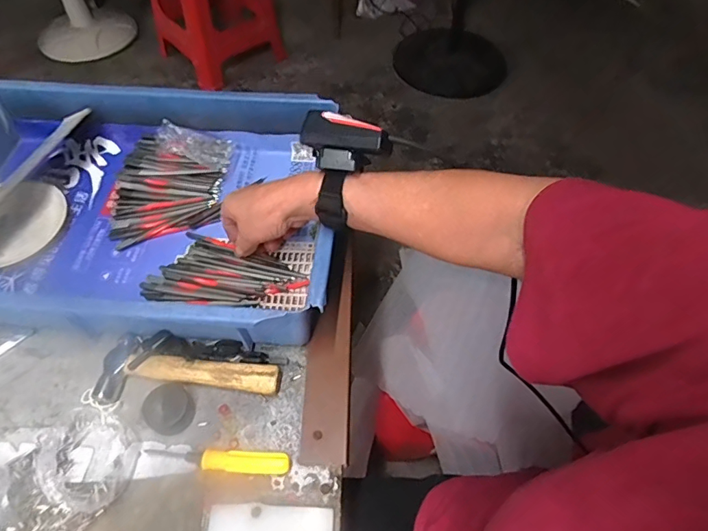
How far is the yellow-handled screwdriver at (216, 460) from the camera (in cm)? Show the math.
Edges: (142, 452), (291, 460)
Actual size across the line of sight ≈ 12.0 cm
Size in the image = √((291 − 142)² + (460 − 452)²) = 149 px
Focal length ≈ 470 px
Distance from the camera = focal length × actual size / size in the image = 470 × 12.0 / 149 = 37.9 cm
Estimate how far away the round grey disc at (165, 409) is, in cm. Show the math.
Edges: (141, 409), (195, 409)
Actual size across the line of sight ≈ 4.6 cm
Size in the image = 195 − 141 = 54 px
Distance from the camera = focal length × actual size / size in the image = 470 × 4.6 / 54 = 40.0 cm
